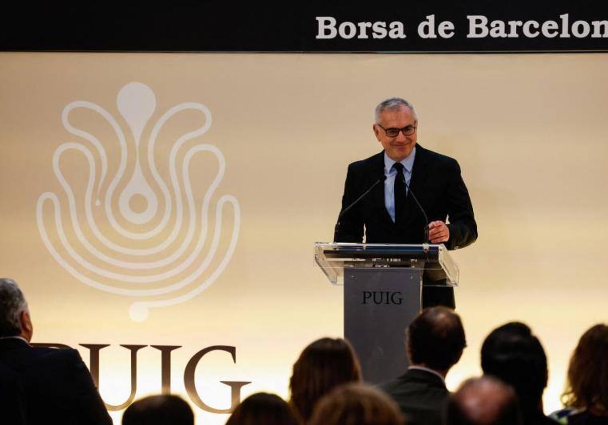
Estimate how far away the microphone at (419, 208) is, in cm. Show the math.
Opposite edges: (409, 185), (428, 242)
True size across the line of sight ≈ 25.9 cm
Apparent size = √((428 − 409)² + (242 − 185)²) = 60 px
Focal length ≈ 2060 px
Distance from the camera = focal length × true size / apparent size = 2060 × 25.9 / 60 = 889.2 cm
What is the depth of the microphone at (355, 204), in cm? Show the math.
Opposite edges: (379, 179), (340, 242)
True size across the line of sight ≈ 34.8 cm
Apparent size = √((379 − 340)² + (242 − 179)²) = 74 px
Distance from the camera = focal length × true size / apparent size = 2060 × 34.8 / 74 = 968.8 cm
